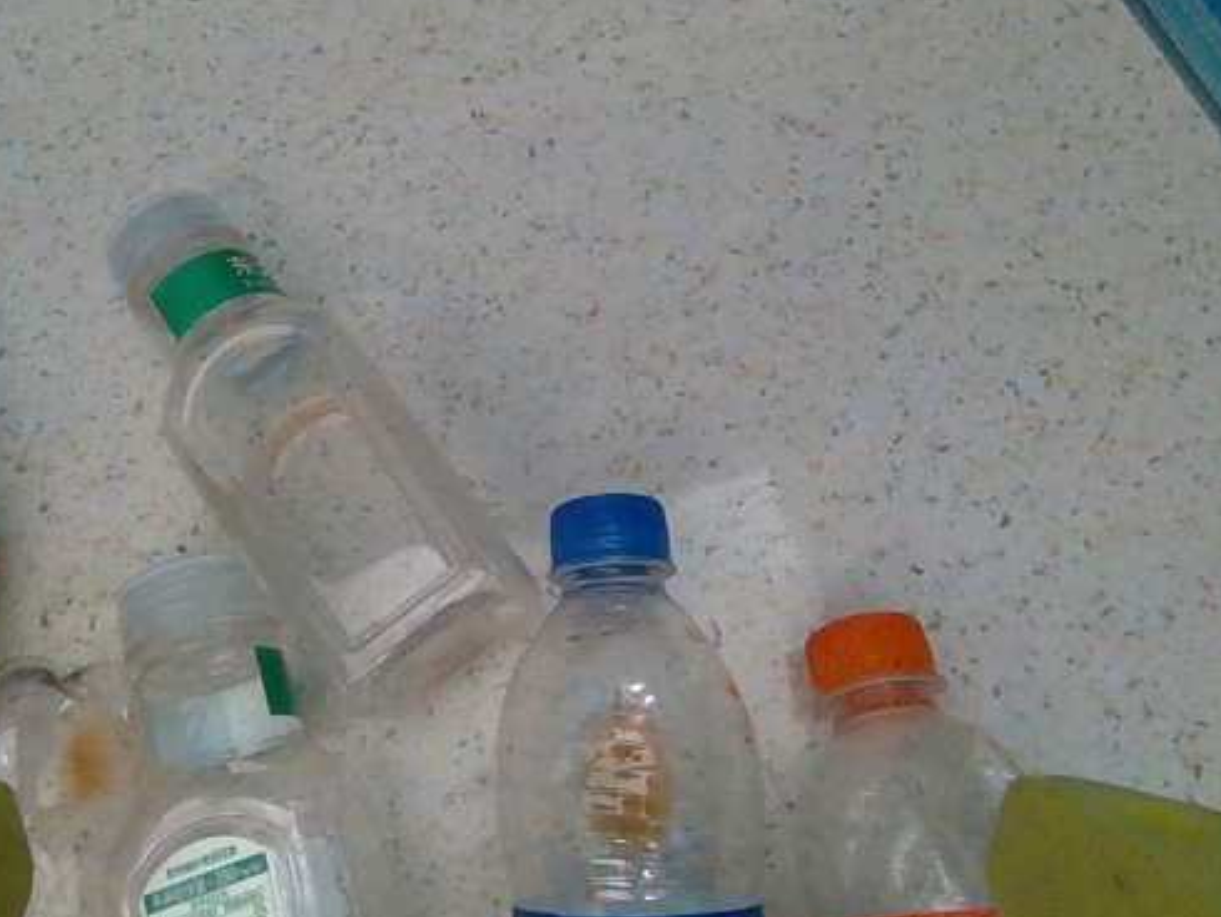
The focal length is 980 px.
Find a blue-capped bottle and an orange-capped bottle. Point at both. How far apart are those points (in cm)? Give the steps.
Blue-capped bottle: pixel (636, 806), depth: about 20.8 cm
Orange-capped bottle: pixel (903, 855), depth: about 20.0 cm
Difference across the image: about 5.5 cm
Depth difference = 20.8 - 20.0 = 0.8 cm
Distance = sqrt(difference across the image^2 + depth difference^2) = sqrt(5.5^2 + 0.8^2) = 5.6 cm
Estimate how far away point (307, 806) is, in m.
0.217
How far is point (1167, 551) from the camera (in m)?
0.261
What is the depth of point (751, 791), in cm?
21.9
